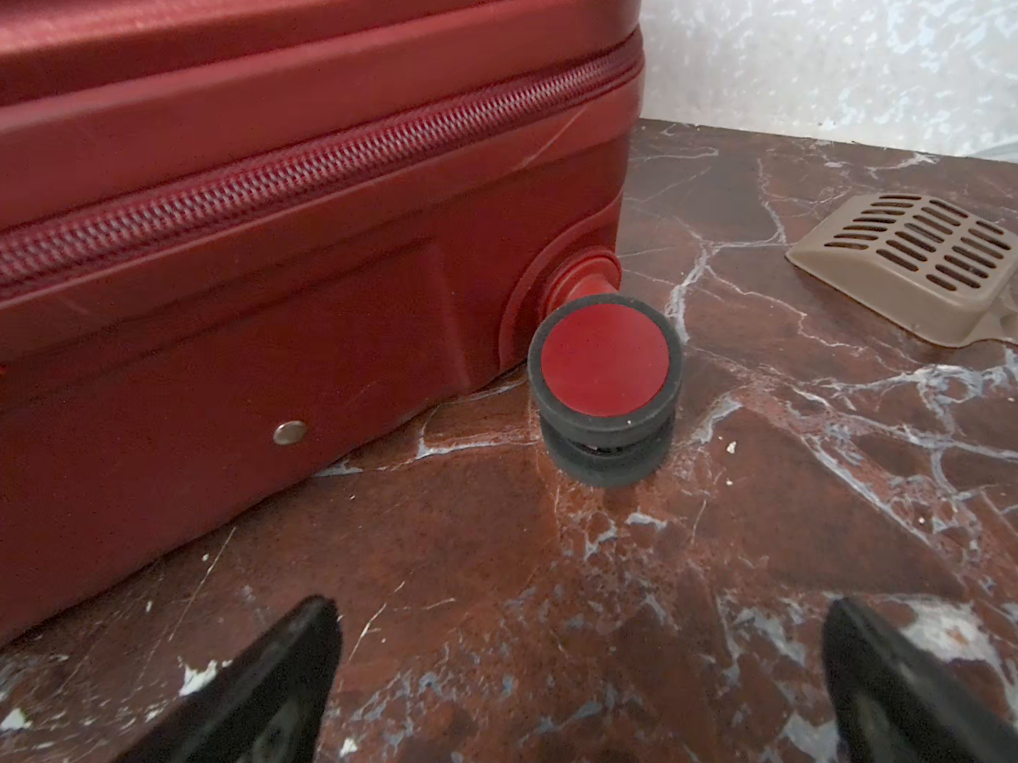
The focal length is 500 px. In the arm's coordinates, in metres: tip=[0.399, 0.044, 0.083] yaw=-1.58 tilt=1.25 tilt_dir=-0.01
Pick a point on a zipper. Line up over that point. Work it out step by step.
Zipper: pixel (37, 265)
Going straight down, the gripper lands at: (575, 707)
Gap right in the picture: about -0.097 m
Gap up in the picture: about 0.036 m
Picture right, in the arm's axes = (cos(yaw), sin(yaw)) = (cos(-1.58), sin(-1.58)) = (-0.009, -1.000)
Picture up, in the arm's axes = (-sin(yaw), cos(yaw)) = (1.000, -0.009)
Move = gap right * picture right + gap up * picture up = -0.097 * (-0.009, -1.000) + 0.036 * (1.000, -0.009) = (0.037, 0.097) m
New position = tip + move = (0.399, 0.044) + (0.037, 0.097) = (0.436, 0.141) m
Distance to move = sqrt(0.037^2 + 0.097^2) = 0.104 m
Already lined up (within 0.02 m)? 0.104 >= 0.02, so no
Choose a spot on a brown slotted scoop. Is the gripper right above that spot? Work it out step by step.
Brown slotted scoop: pixel (913, 256)
Going straight down, the gripper lands at: (575, 707)
Gap right in the picture: about 0.172 m
Gap up in the picture: about 0.180 m
Picture right, in the arm's axes = (cos(yaw), sin(yaw)) = (cos(-1.58), sin(-1.58)) = (-0.009, -1.000)
Picture up, in the arm's axes = (-sin(yaw), cos(yaw)) = (1.000, -0.009)
Move = gap right * picture right + gap up * picture up = 0.172 * (-0.009, -1.000) + 0.180 * (1.000, -0.009) = (0.178, -0.174) m
New position = tip + move = (0.399, 0.044) + (0.178, -0.174) = (0.577, -0.130) m
Distance to move = sqrt(0.178^2 + (-0.174)^2) = 0.249 m
Lined up (within 0.02 m)? 0.249 >= 0.02, so no
